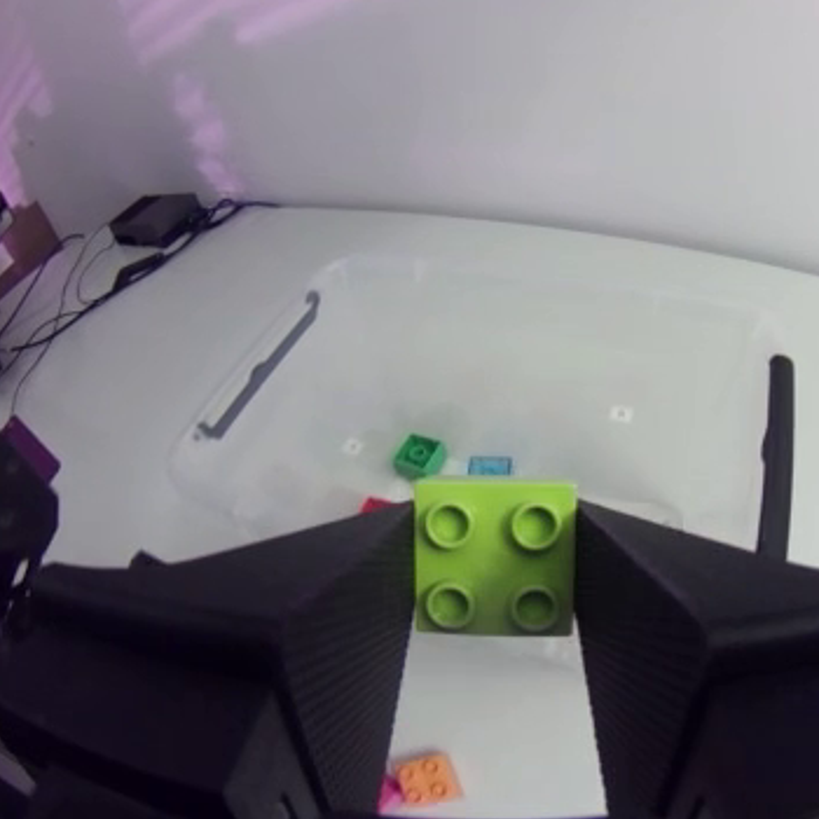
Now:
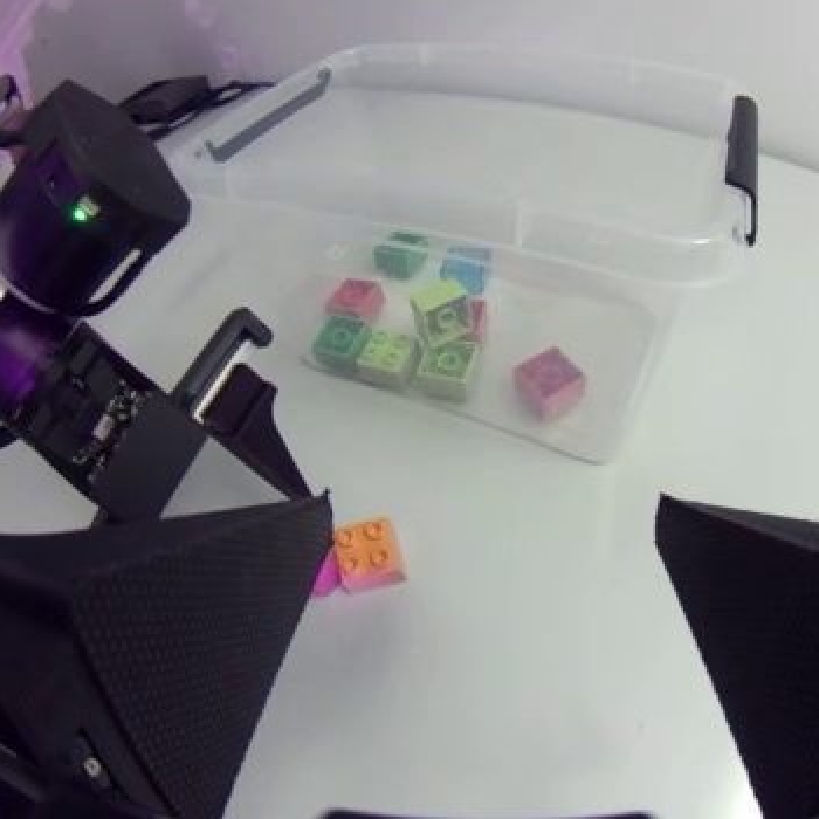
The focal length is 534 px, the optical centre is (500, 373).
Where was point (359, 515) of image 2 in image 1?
[417, 750]
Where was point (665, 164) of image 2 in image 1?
[690, 392]
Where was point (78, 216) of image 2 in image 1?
moved
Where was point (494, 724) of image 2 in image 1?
out of view
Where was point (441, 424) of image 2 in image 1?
[480, 651]
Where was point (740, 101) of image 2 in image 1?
[777, 363]
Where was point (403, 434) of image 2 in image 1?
[446, 662]
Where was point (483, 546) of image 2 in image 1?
[529, 766]
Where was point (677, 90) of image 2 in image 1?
[702, 318]
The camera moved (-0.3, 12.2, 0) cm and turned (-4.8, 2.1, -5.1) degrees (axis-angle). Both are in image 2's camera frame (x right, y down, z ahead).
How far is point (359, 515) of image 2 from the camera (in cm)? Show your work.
Same point in image 1: (417, 750)
Lens distortion: too large to triangulate
Depth: about 29.2 cm
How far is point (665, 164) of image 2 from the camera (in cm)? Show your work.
Same point in image 1: (690, 392)
Lens distortion: too large to triangulate
Depth: about 29.5 cm
